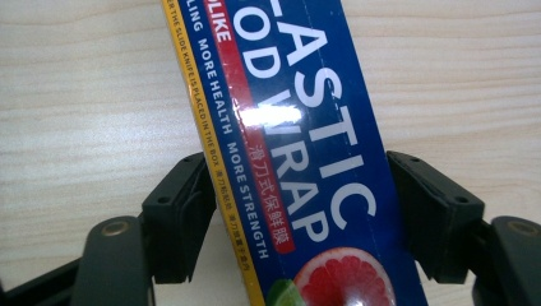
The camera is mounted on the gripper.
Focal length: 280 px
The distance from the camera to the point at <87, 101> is 0.118 meters.
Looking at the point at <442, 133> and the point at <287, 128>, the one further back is the point at <442, 133>.
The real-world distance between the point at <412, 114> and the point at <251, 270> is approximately 0.114 meters.
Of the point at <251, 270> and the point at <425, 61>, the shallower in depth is the point at <251, 270>.
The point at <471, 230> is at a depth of 0.068 meters.
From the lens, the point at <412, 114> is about 0.141 meters away.
